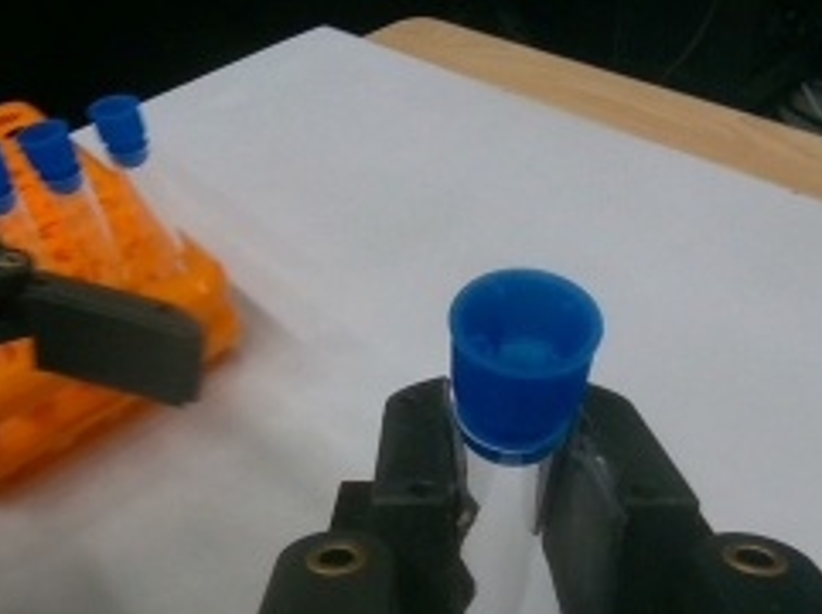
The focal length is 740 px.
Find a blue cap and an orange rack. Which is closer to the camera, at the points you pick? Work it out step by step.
Blue cap: pixel (526, 329), depth ≈ 8.0 cm
Orange rack: pixel (39, 414), depth ≈ 27.4 cm
Compare the depths: 8.0 < 27.4
Answer: blue cap
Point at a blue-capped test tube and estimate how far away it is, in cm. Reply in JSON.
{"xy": [46, 141], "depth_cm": 23.1}
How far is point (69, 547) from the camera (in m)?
0.265
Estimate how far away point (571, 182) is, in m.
0.397
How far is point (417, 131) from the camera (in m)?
0.454
